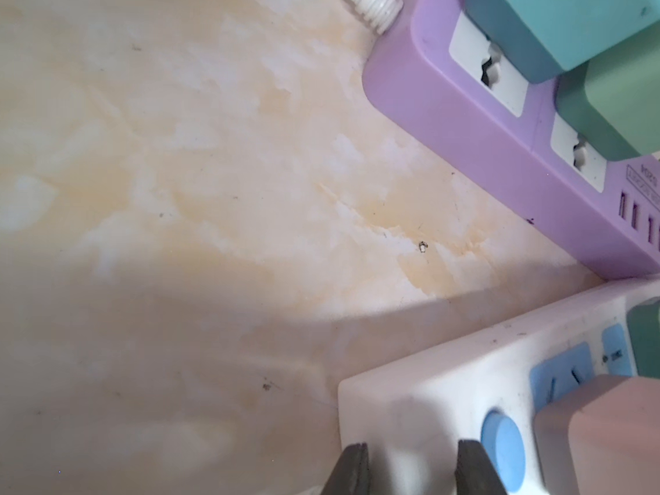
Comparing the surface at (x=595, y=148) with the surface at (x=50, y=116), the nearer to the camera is the surface at (x=50, y=116).
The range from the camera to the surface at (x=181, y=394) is 10.6 cm.
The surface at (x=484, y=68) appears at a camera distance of 12.6 cm.
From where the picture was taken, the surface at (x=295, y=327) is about 11.7 cm away.
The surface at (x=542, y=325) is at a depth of 11.9 cm.
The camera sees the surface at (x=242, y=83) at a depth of 12.1 cm.
